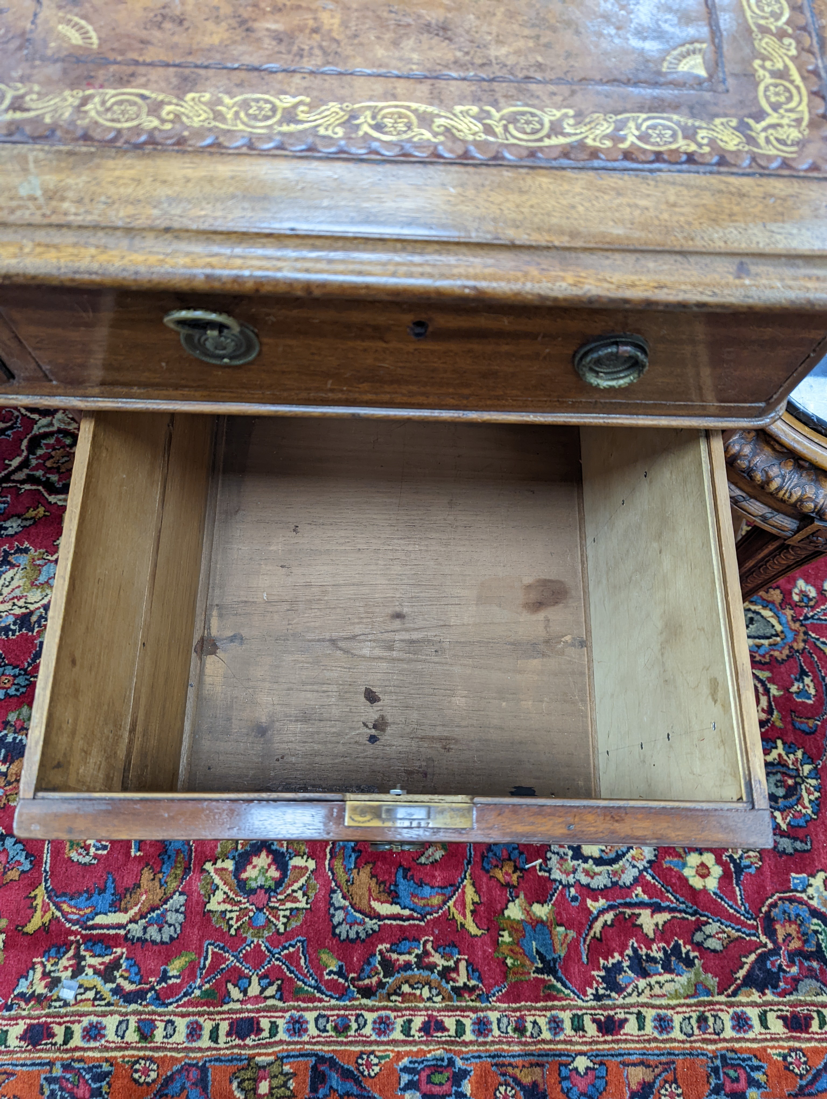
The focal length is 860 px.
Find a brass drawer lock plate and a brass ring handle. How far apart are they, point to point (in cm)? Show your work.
Brass drawer lock plate: pixel (409, 814), depth ~ 37.9 cm
Brass ring handle: pixel (214, 336), depth ~ 36.5 cm
Difference in the image plane ~ 22.4 cm
Depth difference = 37.9 - 36.5 = 1.4 cm
Total distance = sqrt(difference in the image plane**2 + depth difference**2) = sqrt(22.4**2 + 1.4**2) = 22.4 cm
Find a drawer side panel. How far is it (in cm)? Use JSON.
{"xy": [657, 620], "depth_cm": 49.2}
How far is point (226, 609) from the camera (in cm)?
57.7
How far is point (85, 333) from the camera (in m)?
0.371
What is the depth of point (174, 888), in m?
0.627
